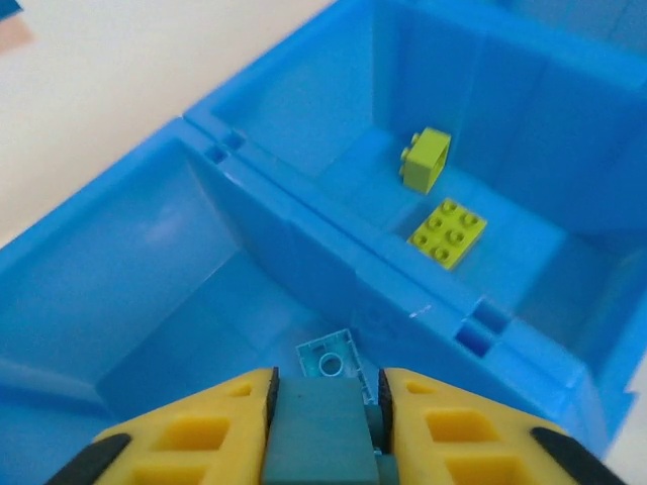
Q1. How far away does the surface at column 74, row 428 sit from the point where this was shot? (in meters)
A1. 0.188 meters.

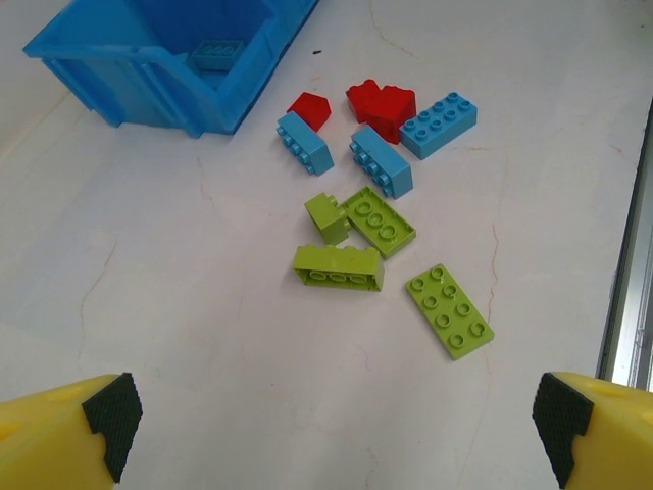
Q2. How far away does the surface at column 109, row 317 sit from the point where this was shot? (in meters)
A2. 0.363 meters.

